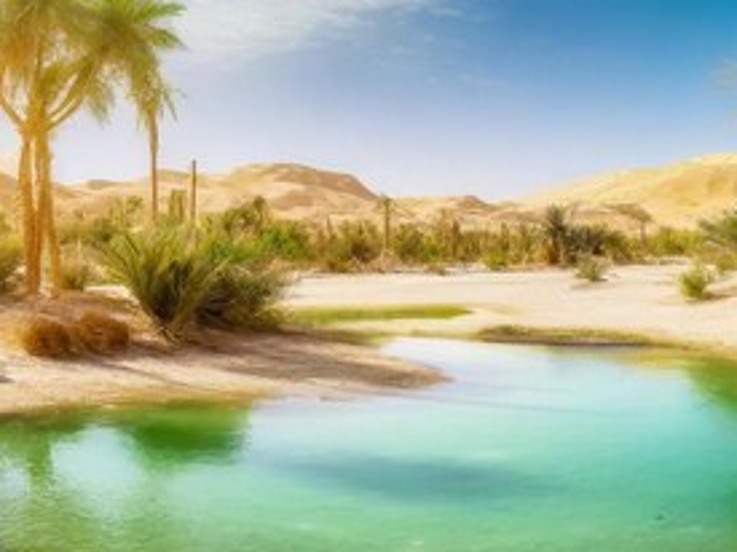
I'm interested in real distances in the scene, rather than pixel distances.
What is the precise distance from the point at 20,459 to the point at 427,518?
12.4 ft

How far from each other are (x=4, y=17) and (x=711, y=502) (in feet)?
45.7

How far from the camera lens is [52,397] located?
37.5 feet

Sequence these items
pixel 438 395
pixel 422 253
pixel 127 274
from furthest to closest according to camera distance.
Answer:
pixel 422 253
pixel 127 274
pixel 438 395

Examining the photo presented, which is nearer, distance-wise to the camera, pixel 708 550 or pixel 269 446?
pixel 708 550

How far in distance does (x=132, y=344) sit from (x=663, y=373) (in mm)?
7155

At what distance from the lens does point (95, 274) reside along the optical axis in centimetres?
2309

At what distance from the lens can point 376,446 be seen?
914cm

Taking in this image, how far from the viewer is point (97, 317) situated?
13.9 meters

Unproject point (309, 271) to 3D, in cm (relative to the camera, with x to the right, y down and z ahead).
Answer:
(-188, -12, 3403)

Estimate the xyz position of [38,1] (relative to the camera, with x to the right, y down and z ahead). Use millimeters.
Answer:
(-5144, -4309, 16756)

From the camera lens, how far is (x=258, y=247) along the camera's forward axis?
1728 centimetres

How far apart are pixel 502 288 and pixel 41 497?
67.3 feet

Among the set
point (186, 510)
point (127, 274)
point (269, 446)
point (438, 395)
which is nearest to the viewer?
point (186, 510)

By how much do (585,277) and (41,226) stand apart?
47.2 feet

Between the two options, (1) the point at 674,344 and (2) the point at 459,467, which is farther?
(1) the point at 674,344

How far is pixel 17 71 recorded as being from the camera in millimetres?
17751

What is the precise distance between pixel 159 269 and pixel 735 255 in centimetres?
1559

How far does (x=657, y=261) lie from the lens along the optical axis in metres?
40.9

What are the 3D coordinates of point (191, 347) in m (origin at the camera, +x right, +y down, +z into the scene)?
(-2.41, 0.98, 14.43)

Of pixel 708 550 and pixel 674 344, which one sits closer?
pixel 708 550

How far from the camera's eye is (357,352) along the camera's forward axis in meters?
14.8

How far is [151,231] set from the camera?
623 inches
